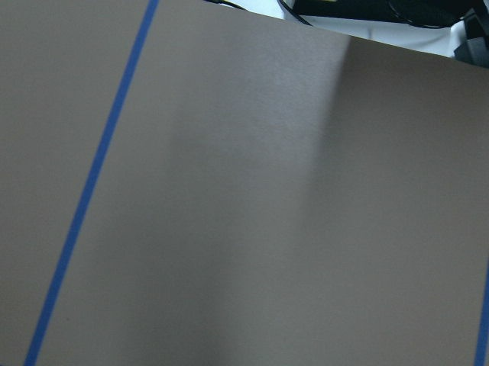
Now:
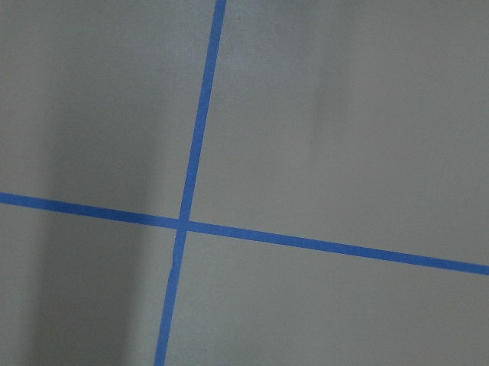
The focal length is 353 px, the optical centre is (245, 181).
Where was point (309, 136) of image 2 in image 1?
out of view
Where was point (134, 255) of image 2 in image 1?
out of view
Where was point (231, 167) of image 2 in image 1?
out of view
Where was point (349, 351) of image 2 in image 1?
out of view
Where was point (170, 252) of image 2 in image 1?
out of view
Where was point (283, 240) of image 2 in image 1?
out of view
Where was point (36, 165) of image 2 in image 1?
out of view
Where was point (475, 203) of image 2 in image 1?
out of view
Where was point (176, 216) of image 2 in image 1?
out of view
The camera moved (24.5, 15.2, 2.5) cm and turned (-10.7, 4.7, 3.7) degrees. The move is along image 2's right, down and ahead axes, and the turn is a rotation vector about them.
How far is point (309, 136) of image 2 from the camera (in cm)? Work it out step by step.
In image 1: out of view, so can't triangulate
Depth by eye ~ 35.8 cm
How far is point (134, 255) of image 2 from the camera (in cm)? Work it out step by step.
In image 1: out of view, so can't triangulate
Depth by eye ~ 34.2 cm
